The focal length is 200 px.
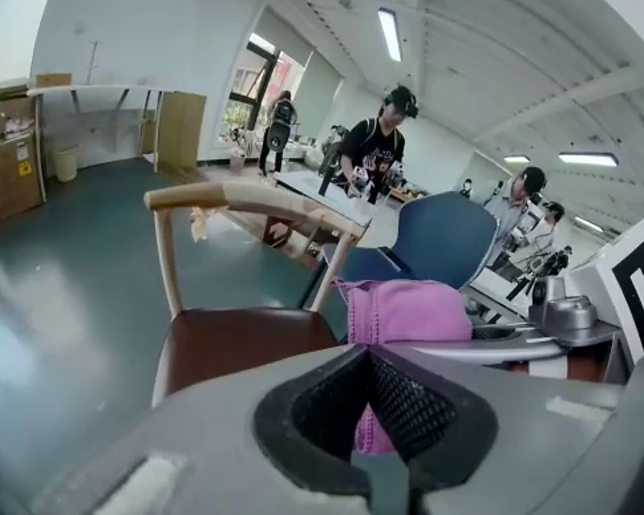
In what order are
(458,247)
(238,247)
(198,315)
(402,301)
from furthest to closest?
(238,247)
(458,247)
(198,315)
(402,301)

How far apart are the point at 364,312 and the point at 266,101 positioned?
4149 mm

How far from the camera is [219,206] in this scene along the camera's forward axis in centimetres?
32.9

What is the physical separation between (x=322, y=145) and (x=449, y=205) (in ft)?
17.193

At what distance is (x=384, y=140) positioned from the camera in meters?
1.107

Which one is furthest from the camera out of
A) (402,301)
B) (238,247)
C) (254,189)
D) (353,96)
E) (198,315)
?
(353,96)

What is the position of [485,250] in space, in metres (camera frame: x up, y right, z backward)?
(0.020, 0.534, -0.525)

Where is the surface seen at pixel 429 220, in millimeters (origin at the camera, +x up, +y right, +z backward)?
(148, 429, -720)

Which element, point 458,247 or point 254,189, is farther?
point 458,247

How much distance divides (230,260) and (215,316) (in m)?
0.765

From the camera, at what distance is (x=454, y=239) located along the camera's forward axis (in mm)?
634

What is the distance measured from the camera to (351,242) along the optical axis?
398mm

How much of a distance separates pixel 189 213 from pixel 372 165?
1.294 m

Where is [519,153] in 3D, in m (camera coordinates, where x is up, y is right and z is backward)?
(2.417, 4.388, -2.847)

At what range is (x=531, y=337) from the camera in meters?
0.074

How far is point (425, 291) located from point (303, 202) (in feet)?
0.974

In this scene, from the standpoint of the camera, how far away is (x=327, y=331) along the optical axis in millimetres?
478

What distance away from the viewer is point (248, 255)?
3.969 ft

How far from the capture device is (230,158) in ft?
9.158

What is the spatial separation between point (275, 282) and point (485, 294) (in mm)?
1163

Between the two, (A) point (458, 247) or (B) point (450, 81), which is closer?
(A) point (458, 247)

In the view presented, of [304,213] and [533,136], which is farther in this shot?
[533,136]

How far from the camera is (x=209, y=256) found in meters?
1.087
